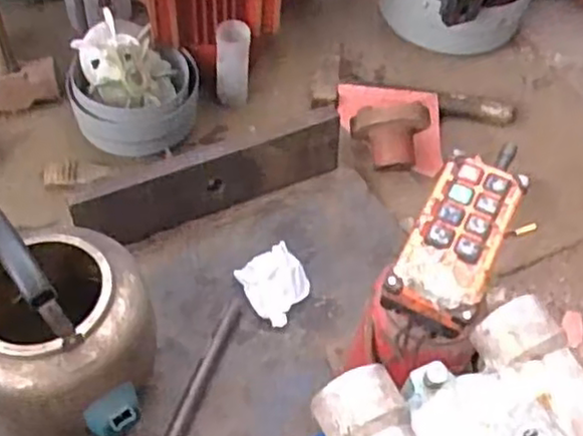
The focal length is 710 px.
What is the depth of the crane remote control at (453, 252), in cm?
60.8
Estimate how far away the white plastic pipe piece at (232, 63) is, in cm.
110.0
